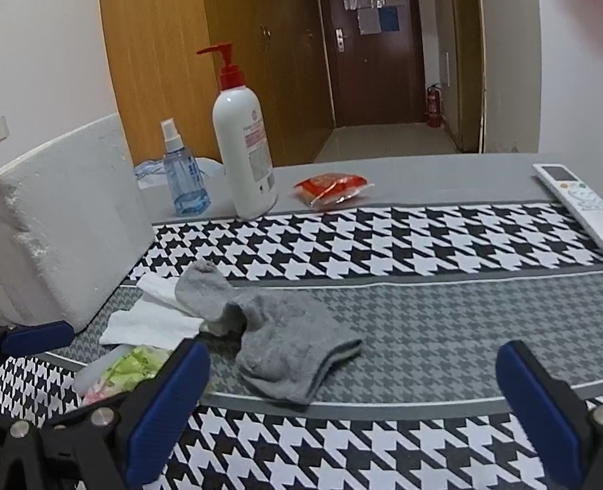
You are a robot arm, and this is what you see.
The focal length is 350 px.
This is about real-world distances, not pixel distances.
how far between point <322, 55> and point <85, 186>
Answer: ~347.4 cm
If I'm looking through this camera, how far away is point <322, 55>?
Answer: ~317.4 cm
Point <245, 180> and point <84, 98>: distance?
Answer: ~135.9 cm
Of point <85, 186> and point <560, 58>, which has the smaller depth?
Answer: Point <85, 186>
Check whether the distance from the camera to point <245, 180> exceeds 87 cm. Yes or no?
Answer: No
Distance of point <84, 98> from camera < 300 cm? Yes or no?
Answer: Yes
